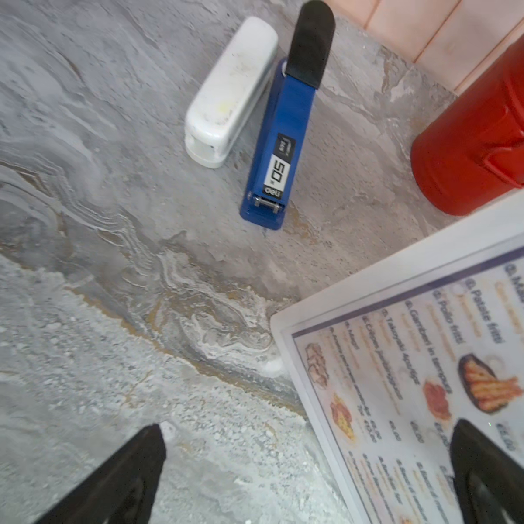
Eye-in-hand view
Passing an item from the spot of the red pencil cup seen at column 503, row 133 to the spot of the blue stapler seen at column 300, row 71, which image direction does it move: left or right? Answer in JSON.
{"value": "left"}
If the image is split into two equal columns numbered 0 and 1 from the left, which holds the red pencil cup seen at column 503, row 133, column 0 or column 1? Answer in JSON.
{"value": "column 1"}
